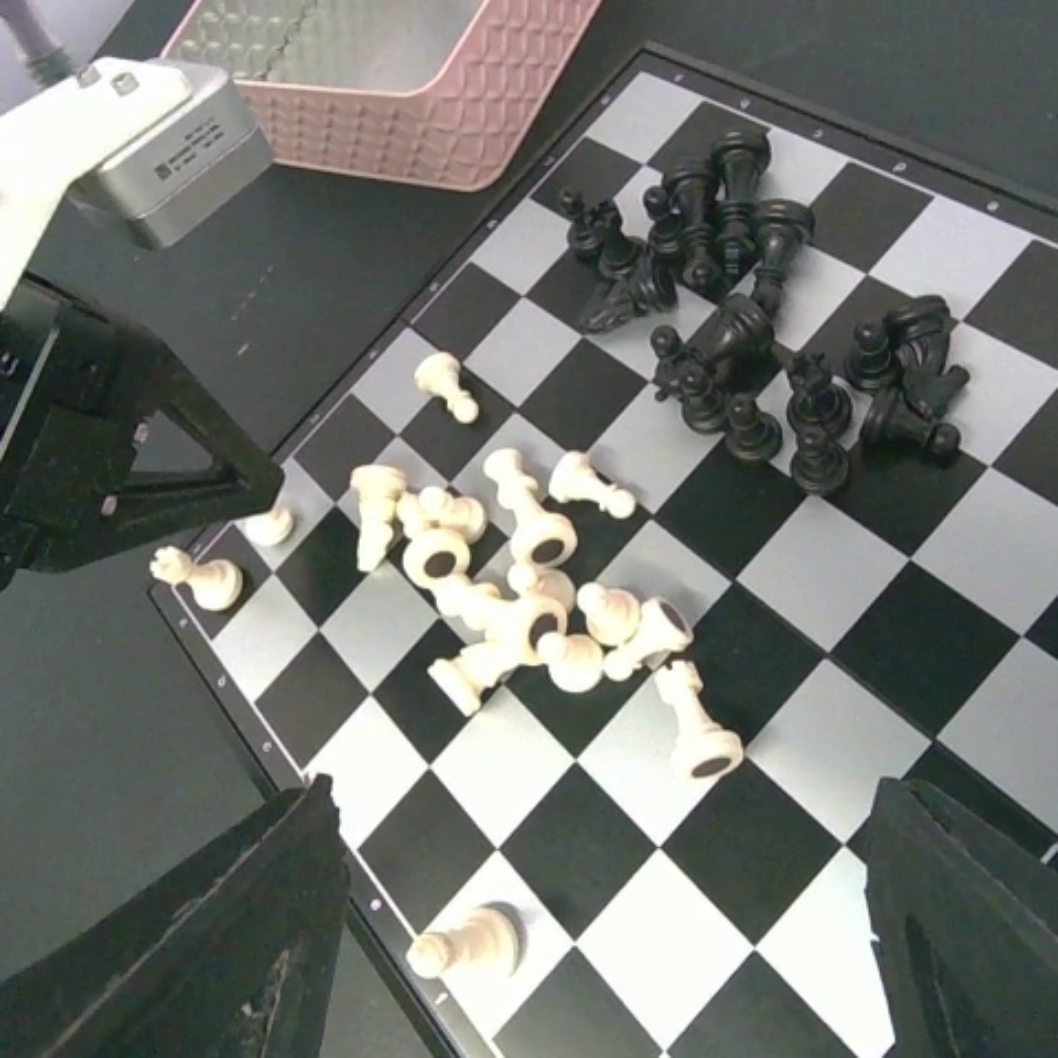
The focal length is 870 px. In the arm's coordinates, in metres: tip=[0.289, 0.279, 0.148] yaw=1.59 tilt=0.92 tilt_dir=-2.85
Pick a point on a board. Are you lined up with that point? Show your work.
Board: at (1021, 627)
Spot straight below the gripper: (777, 876)
Gap right in the picture ≈ 0.061 m
Gap up in the picture ≈ 0.054 m
Picture right, in the arm's axes = (cos(yaw), sin(yaw)) = (cos(1.59), sin(1.59)) = (-0.019, 1.000)
Picture up, in the arm's axes = (-sin(yaw), cos(yaw)) = (-1.000, -0.019)
Move = gap right × picture right + gap up × picture up = 0.061 × (-0.019, 1.000) + 0.054 × (-1.000, -0.019) = (-0.055, 0.060) m
Goal = tip + move = (0.289, 0.279) + (-0.055, 0.060) = (0.234, 0.339) m
Distance to move = √((-0.055)² + 0.060²) = 0.081 m
Lined up (within 0.02 m)? 0.081 ≥ 0.02, so no
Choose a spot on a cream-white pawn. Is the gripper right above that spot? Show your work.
Cream-white pawn: at (214, 583)
Spot straight below the gripper: (777, 876)
Gap right in the picture ≈ -0.179 m
Gap up in the picture ≈ 0.093 m
Picture right, in the arm's axes = (cos(yaw), sin(yaw)) = (cos(1.59), sin(1.59)) = (-0.019, 1.000)
Picture up, in the arm's axes = (-sin(yaw), cos(yaw)) = (-1.000, -0.019)
Move = gap right × picture right + gap up × picture up = -0.179 × (-0.019, 1.000) + 0.093 × (-1.000, -0.019) = (-0.090, -0.181) m
Goal = tip + move = (0.289, 0.279) + (-0.090, -0.181) = (0.199, 0.098) m
Distance to move = √((-0.090)² + (-0.181)²) = 0.202 m
Lined up (within 0.02 m)? 0.202 ≥ 0.02, so no
